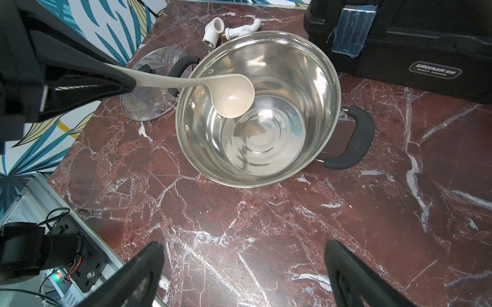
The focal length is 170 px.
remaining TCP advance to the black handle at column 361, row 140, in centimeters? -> about 12.7 centimeters
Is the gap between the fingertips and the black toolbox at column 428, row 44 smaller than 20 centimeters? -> no
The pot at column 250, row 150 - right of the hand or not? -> yes
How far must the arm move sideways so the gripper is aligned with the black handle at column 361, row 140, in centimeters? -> right by 14.1 centimeters
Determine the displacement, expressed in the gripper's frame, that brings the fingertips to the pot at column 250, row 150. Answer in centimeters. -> right by 1.6 centimeters, then down by 7.8 centimeters, then forward by 27.0 centimeters
